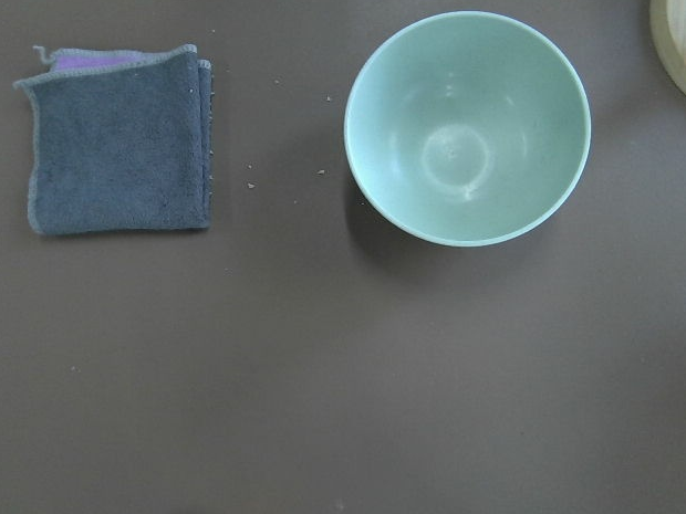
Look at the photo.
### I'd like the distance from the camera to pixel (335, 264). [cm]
It's about 34.1 centimeters away.

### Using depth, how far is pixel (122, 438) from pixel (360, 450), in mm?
The distance is about 160 millimeters.

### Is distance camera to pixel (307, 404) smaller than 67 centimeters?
yep

